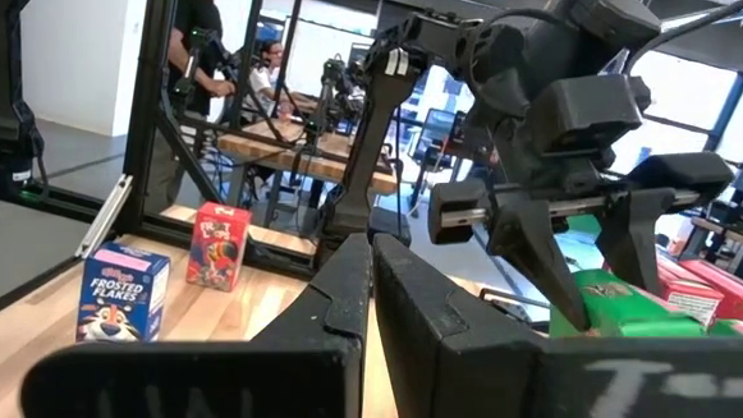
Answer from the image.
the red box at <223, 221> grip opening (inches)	3.0
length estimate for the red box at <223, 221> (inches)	5.1
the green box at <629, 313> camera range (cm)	21.2
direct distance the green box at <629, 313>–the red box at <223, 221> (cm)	50.7
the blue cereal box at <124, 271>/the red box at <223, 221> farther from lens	red box
